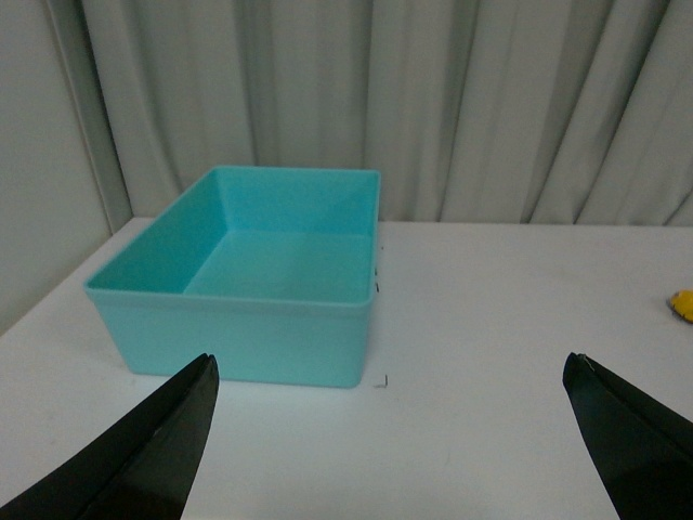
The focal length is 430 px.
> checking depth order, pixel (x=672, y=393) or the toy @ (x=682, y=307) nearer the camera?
Pixel (x=672, y=393)
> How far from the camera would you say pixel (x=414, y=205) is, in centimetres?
65.7 centimetres
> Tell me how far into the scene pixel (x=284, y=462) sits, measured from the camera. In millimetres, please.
355 millimetres
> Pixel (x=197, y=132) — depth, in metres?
0.604 metres
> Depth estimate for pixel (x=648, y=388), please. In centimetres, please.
43.7 centimetres
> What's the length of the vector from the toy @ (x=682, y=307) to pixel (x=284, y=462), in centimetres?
50.5 centimetres
